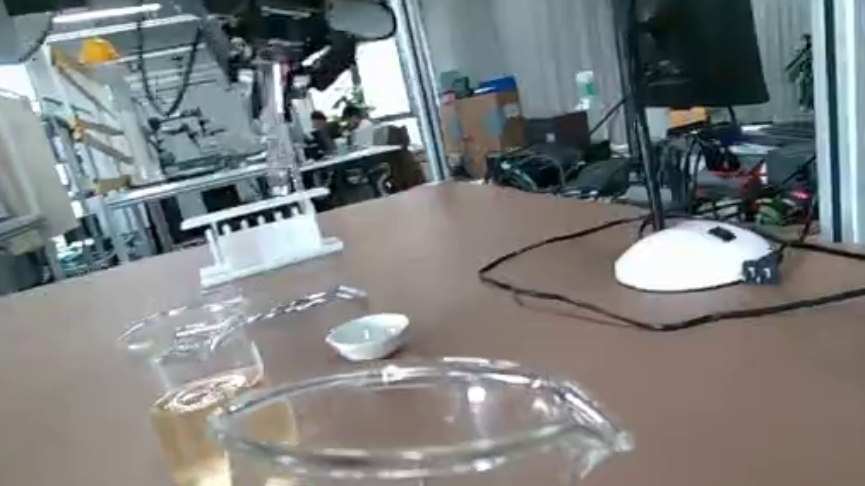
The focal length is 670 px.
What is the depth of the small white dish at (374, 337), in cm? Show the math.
Physical span ≈ 6.2 cm
Edges: (331, 346), (404, 331)
Span in the image = √((404 − 331)² + (346 − 331)²) = 75 px
Depth = focal length × physical span / span in the image = 670 × 6.2 / 75 = 55.4 cm
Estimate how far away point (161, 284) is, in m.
1.09
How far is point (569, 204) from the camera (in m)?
1.03
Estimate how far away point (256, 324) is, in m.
0.73
